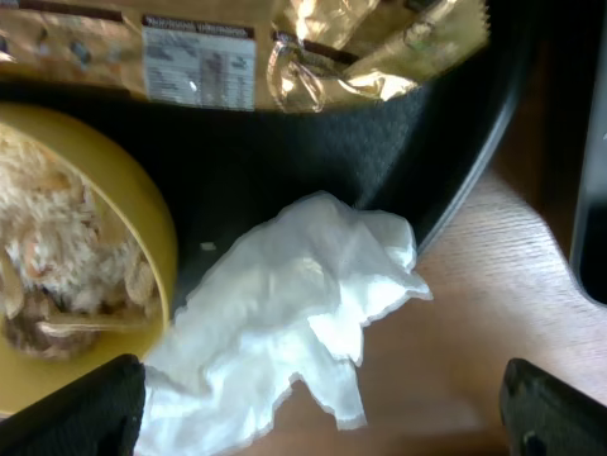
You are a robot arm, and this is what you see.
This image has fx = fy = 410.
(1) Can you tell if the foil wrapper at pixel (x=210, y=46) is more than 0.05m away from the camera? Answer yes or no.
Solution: Yes.
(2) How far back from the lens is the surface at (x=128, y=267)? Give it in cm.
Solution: Roughly 15.7cm.
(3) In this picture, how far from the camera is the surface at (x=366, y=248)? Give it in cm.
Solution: Roughly 12.6cm.
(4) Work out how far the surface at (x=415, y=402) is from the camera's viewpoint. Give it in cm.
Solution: Roughly 21.8cm.
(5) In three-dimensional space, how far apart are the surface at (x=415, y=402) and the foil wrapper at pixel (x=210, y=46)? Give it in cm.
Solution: Roughly 19.8cm.
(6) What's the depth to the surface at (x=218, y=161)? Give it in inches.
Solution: Roughly 6.4in.
